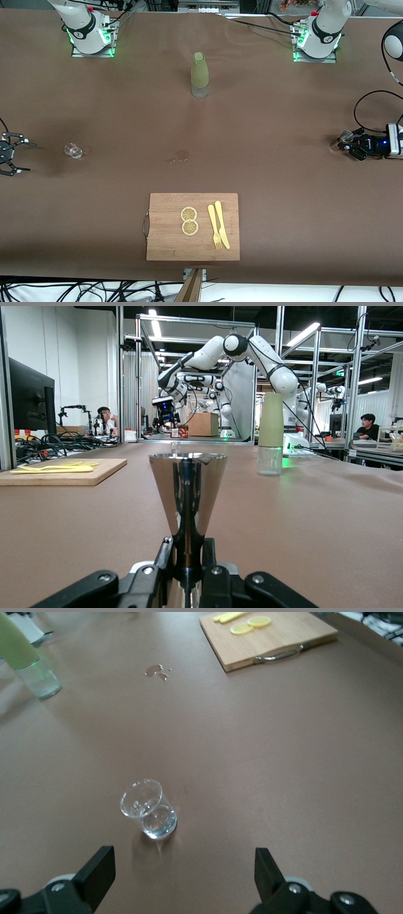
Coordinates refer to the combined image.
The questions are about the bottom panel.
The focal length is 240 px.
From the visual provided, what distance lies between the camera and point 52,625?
1.166 metres

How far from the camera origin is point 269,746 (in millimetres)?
345

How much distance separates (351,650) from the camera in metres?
0.456

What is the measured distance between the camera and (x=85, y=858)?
0.960 ft

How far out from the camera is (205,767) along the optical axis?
1.134 ft

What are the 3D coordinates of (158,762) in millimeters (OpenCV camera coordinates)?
(-67, -2, 373)

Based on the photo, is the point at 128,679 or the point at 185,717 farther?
the point at 128,679

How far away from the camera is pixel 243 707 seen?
0.415 metres

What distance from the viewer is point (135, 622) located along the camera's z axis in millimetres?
887

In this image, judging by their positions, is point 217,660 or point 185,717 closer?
point 185,717

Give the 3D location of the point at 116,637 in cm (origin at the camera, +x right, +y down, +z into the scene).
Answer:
(-29.4, -42.7, 81.8)

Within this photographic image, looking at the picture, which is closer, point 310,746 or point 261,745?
point 310,746

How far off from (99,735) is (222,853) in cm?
33.0

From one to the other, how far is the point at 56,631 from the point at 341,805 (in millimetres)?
1292

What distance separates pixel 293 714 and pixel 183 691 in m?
0.225

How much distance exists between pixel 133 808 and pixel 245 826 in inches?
5.65

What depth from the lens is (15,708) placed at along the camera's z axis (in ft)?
2.055
